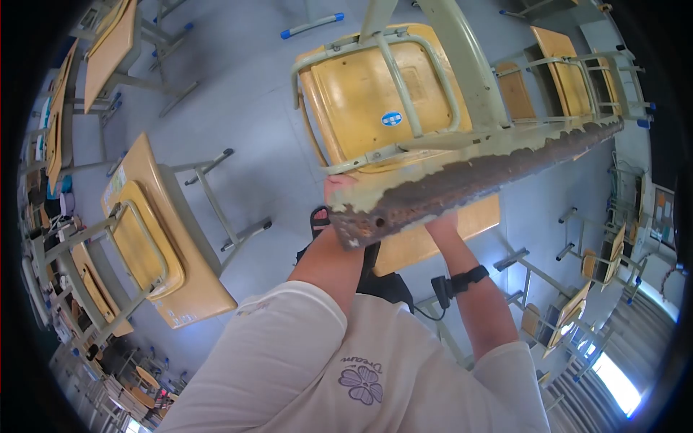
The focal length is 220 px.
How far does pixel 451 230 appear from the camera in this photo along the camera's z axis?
0.427 m

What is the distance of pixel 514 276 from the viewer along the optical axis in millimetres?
1855

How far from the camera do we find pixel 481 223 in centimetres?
54.8

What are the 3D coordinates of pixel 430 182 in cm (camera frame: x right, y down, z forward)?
(2.8, -1.3, 7.9)

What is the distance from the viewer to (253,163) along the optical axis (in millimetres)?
1142

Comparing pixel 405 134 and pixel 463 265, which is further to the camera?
pixel 405 134

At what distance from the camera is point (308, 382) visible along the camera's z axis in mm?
146

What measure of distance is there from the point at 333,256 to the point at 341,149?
275mm

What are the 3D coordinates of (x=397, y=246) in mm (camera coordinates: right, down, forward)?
(105, 71, 543)

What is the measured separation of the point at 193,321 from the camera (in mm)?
551

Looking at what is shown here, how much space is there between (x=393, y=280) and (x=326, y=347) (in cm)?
55.2

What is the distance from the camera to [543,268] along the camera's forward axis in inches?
70.71

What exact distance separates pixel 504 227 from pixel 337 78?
1800 millimetres

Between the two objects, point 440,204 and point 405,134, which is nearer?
point 440,204

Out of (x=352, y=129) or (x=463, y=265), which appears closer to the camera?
(x=463, y=265)

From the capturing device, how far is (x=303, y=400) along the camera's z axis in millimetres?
129

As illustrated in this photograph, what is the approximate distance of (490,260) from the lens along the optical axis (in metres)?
1.675

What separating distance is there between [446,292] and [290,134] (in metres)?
1.105

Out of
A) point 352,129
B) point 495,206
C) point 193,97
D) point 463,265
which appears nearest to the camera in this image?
point 463,265

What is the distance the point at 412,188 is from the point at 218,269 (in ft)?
2.498

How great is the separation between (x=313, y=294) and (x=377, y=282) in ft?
1.425

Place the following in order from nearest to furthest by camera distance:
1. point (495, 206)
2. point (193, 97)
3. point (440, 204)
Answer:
point (440, 204) → point (495, 206) → point (193, 97)

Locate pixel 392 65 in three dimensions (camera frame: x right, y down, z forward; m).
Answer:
(0.070, -0.281, 0.337)
